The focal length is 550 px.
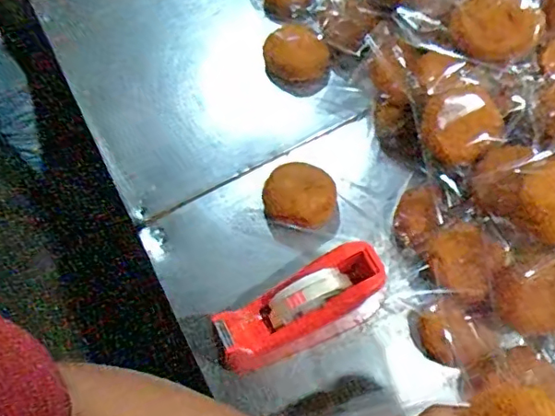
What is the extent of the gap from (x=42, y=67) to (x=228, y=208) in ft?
1.74

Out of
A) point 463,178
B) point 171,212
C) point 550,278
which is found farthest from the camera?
point 171,212

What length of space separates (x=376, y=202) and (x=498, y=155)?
17.3 centimetres

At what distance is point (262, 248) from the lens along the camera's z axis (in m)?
0.72

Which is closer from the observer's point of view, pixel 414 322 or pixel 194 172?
pixel 414 322

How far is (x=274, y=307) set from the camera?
1.922 feet

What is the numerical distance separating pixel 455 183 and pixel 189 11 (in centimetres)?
51.9

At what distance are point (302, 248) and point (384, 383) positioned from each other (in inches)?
7.46

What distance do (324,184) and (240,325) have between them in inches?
8.20

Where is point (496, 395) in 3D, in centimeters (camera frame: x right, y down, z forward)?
(17.3, 14.8, 43.4)

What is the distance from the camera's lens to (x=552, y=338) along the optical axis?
1.977ft

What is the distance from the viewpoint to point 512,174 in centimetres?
58.5

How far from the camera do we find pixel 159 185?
76.4 cm

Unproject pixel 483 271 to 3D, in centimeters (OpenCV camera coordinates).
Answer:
(23.0, 7.2, 61.1)

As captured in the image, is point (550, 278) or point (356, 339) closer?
point (550, 278)

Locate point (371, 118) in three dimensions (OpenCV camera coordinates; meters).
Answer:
(0.130, -0.125, 0.762)

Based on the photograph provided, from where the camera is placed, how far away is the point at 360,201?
0.76m

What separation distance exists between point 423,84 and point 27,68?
72.4 centimetres

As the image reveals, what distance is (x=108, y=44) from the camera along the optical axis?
90.8 centimetres

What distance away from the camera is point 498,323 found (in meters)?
0.62

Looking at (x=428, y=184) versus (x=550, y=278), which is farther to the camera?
(x=428, y=184)

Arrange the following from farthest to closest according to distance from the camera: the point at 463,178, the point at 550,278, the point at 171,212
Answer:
the point at 171,212 → the point at 463,178 → the point at 550,278

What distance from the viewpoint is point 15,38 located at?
102.0cm
